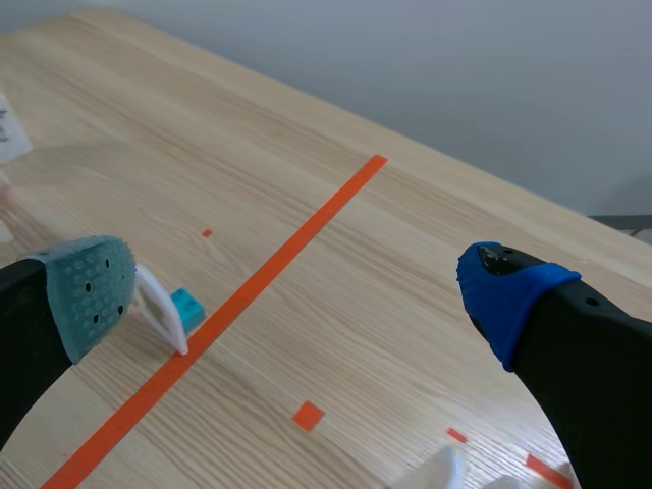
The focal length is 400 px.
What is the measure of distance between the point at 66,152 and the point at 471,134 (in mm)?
995

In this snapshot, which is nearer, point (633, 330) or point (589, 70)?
point (633, 330)

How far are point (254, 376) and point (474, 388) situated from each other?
0.192 m

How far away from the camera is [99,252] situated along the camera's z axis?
9.7 cm

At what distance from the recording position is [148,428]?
1.000ft

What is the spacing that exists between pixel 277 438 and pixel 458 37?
91.6 centimetres

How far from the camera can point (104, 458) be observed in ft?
0.949

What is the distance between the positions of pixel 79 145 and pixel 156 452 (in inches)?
15.63

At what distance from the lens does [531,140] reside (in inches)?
46.28

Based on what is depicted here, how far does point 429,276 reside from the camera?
1.381 ft

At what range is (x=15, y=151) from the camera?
0.472m

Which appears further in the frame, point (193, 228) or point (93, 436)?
point (193, 228)

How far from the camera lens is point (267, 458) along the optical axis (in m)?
0.300

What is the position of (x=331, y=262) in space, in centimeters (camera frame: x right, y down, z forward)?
(-0.1, 2.1, 42.1)

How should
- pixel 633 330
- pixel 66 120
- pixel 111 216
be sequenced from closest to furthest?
pixel 633 330
pixel 111 216
pixel 66 120

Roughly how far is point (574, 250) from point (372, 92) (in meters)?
0.681

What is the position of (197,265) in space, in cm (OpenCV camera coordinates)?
(-13.7, 2.3, 40.3)

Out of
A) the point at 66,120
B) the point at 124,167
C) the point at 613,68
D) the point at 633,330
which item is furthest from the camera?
the point at 613,68

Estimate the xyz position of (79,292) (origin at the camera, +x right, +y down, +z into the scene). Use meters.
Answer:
(-0.058, 0.012, 0.090)

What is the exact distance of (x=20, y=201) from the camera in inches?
17.12

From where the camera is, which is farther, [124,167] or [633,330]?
[124,167]

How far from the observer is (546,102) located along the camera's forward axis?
1067 mm

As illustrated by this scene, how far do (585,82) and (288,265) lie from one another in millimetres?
1029
